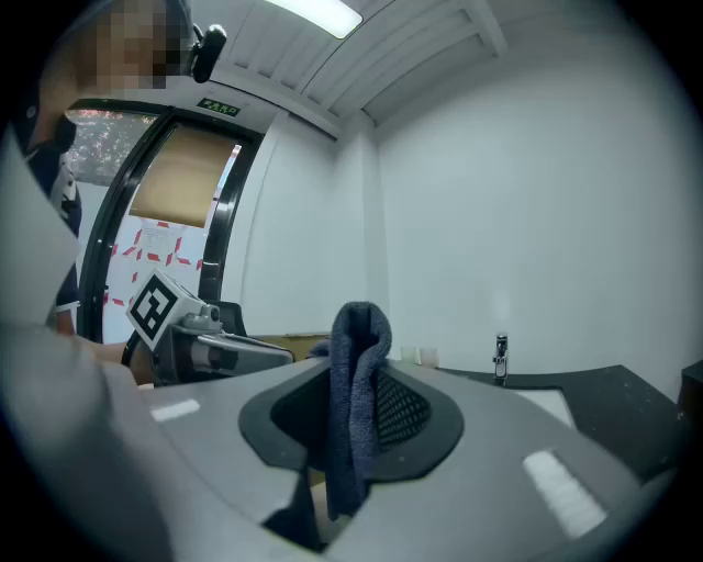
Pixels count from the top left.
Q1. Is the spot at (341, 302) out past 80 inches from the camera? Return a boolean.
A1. false

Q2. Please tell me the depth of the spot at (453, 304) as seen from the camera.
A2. approximately 25.8 inches

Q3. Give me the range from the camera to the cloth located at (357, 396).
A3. approximately 3.4 inches

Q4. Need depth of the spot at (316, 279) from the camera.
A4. approximately 38.2 inches

